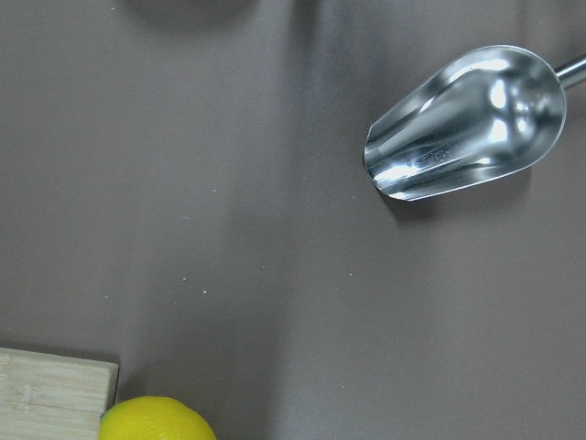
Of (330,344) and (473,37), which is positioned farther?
(473,37)

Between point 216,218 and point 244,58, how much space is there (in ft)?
0.470

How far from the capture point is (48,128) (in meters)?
0.366

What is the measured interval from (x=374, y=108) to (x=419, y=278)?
14.8 centimetres

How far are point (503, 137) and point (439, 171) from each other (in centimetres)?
5.6

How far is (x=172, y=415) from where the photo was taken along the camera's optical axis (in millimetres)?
293

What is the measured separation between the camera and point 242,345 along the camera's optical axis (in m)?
0.342

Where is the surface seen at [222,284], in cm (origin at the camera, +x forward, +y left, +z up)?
(34.8, 5.9, -5.4)

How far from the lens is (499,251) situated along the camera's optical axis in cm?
34.8

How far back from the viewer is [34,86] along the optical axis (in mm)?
371

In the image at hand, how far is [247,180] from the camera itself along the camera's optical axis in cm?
35.8

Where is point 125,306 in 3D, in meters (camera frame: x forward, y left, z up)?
(0.347, 0.138, -0.072)

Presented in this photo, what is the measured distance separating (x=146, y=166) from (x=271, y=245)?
0.126 meters

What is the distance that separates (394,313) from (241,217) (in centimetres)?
14.8

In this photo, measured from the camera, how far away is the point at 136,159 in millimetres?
361

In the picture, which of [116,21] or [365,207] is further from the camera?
[116,21]

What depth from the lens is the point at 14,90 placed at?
1.216 ft

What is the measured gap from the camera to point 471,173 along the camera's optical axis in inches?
13.07

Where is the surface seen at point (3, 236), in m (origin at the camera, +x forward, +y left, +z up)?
(0.355, 0.245, -0.015)

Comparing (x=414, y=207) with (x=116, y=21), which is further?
(x=116, y=21)

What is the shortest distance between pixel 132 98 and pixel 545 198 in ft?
1.186
